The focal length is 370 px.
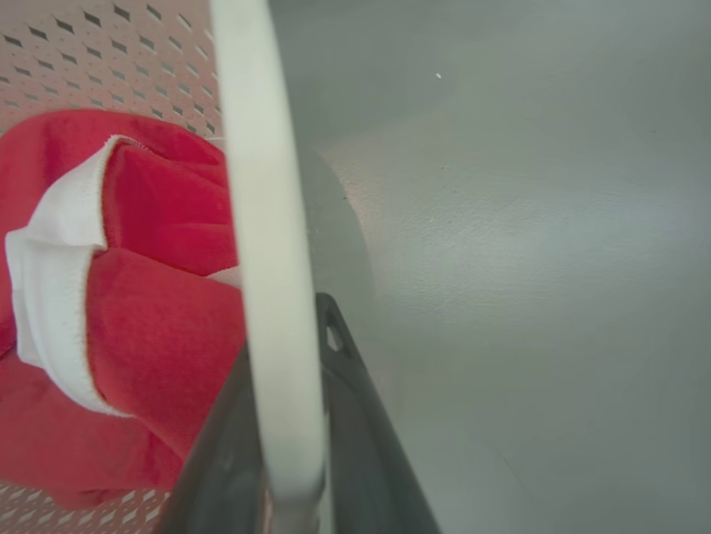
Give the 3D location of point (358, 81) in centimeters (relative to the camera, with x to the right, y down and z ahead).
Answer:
(0.1, -10.7, 22.1)

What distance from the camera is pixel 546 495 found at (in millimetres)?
188

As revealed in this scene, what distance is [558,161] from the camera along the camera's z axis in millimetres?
208

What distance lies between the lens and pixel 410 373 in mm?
202

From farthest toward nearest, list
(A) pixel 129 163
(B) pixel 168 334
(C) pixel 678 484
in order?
(C) pixel 678 484 > (A) pixel 129 163 > (B) pixel 168 334

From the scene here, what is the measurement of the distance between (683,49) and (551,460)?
0.22 m

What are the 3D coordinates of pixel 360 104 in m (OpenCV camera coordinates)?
(0.002, -0.093, 0.220)

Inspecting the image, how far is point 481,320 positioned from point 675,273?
9.6cm

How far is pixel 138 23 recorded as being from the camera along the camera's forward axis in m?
0.13

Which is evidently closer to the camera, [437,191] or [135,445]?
[135,445]

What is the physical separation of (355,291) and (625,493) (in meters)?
0.17

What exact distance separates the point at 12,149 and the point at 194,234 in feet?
0.35

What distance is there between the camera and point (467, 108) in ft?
0.70

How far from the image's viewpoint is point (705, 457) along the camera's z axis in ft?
0.61

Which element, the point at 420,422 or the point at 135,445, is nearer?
the point at 135,445

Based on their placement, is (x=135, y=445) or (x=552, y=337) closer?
(x=135, y=445)

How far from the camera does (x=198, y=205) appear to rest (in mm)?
164

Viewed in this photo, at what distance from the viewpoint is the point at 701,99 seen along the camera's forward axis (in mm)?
204

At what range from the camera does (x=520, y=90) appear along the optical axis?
213 mm

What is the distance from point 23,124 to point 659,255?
32.7 cm

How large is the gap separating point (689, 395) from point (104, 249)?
0.27 metres

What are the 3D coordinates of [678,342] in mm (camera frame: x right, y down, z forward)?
(160, 38, 192)

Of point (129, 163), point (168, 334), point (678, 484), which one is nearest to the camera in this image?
point (168, 334)
